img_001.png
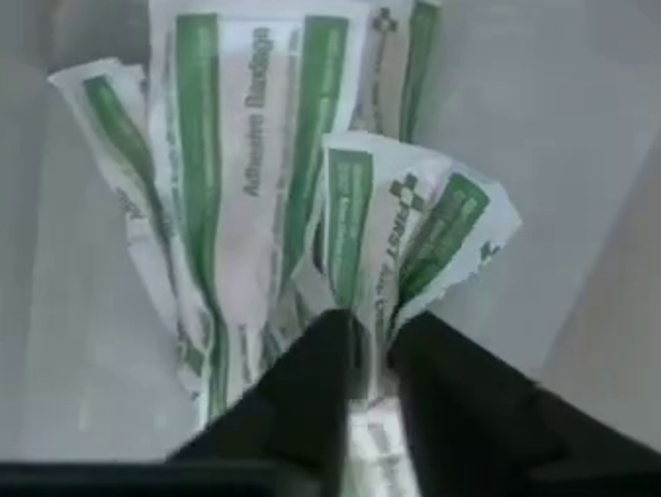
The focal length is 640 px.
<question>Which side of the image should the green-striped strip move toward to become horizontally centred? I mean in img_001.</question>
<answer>Left.</answer>
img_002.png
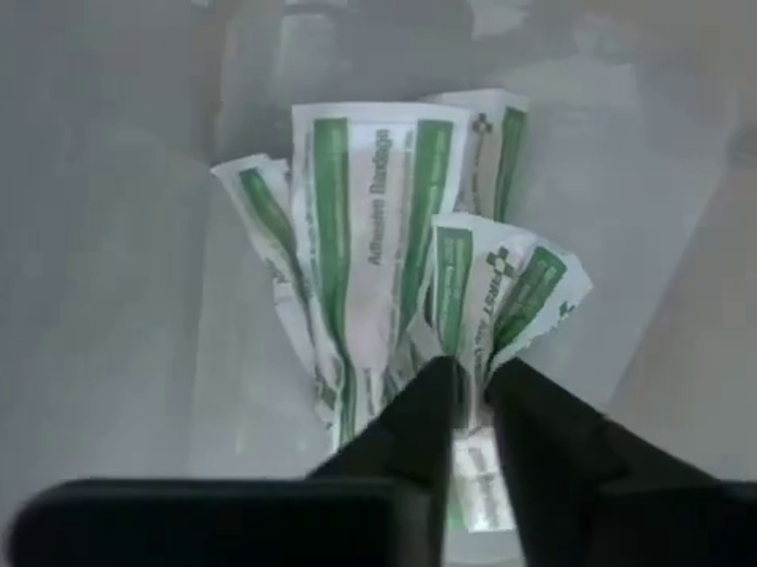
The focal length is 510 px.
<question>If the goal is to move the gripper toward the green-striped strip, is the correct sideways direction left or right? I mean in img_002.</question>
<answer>Right.</answer>
